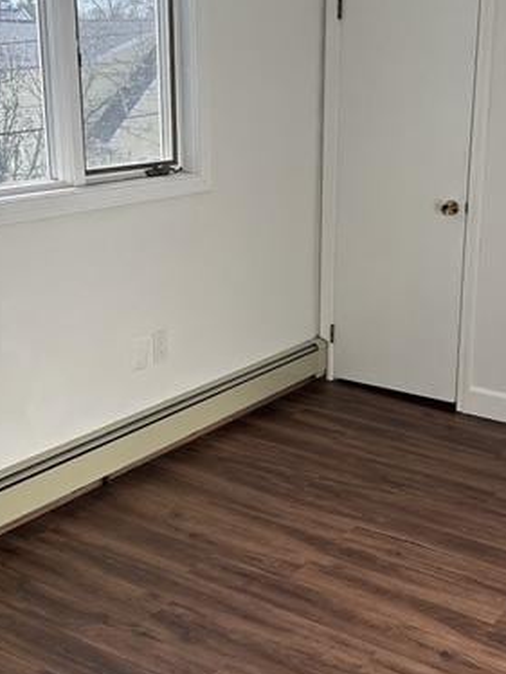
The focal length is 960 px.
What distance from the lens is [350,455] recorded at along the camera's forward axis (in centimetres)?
395

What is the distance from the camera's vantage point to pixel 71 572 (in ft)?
10.2

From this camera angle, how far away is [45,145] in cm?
332

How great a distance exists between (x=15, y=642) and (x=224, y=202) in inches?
78.6

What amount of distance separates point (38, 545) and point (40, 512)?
8.3 inches

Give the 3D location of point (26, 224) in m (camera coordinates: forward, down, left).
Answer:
(3.18, -0.37, 0.74)

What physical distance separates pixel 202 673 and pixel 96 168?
183 centimetres

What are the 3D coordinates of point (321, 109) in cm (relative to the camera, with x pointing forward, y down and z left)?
(450, -108, -32)

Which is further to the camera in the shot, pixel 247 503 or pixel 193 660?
pixel 247 503

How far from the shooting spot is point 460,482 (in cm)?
370

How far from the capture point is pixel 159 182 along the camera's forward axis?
366 cm

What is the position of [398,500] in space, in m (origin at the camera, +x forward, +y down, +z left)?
(3.56, 0.61, -0.54)

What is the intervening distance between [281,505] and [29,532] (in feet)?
2.92

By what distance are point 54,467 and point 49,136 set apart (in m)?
1.14

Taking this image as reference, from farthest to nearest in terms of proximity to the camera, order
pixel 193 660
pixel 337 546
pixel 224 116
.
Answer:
pixel 224 116 → pixel 337 546 → pixel 193 660

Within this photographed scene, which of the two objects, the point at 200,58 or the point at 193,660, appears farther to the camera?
the point at 200,58

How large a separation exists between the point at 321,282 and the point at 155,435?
4.44 feet

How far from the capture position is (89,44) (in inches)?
134

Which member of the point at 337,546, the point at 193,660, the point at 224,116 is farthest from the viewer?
the point at 224,116

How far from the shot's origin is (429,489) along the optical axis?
3.65m

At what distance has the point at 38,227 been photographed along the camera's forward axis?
3.23m

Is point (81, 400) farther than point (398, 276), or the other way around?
point (398, 276)

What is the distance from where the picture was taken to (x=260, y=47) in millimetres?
4068
